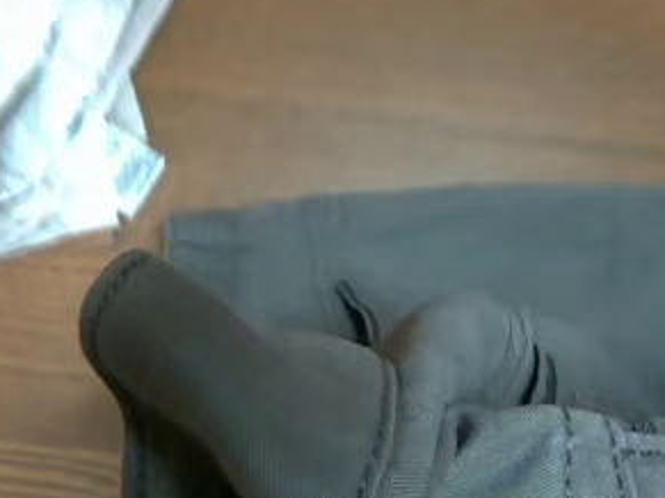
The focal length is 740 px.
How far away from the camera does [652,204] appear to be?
1.485 ft

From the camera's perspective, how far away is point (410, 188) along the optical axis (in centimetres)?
44.1

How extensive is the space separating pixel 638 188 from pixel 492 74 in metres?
0.111

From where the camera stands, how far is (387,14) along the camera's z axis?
0.459 metres

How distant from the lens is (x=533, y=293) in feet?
1.406

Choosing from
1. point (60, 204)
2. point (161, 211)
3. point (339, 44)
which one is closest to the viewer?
point (60, 204)

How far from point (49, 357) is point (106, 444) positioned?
57 mm

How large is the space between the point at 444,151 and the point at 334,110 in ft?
0.229

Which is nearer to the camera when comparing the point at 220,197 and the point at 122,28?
the point at 122,28

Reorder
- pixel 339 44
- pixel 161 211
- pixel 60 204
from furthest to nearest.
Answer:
pixel 339 44 → pixel 161 211 → pixel 60 204

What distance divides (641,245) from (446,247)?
116mm

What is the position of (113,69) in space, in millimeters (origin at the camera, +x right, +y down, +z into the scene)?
(-121, -99, 403)

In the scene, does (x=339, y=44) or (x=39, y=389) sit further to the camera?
(x=339, y=44)

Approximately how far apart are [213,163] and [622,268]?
0.245m

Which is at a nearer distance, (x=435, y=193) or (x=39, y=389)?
(x=39, y=389)

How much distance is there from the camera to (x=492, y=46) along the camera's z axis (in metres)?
0.464

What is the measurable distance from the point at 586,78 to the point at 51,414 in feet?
1.221

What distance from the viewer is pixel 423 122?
0.449m

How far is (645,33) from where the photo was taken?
1.567 ft

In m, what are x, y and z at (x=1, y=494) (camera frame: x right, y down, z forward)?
(-0.176, 0.130, 0.382)

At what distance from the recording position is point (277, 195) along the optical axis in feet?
1.412

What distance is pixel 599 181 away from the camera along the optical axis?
456mm

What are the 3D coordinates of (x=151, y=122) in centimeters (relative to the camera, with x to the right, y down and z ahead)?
(-10.6, -7.4, 42.9)
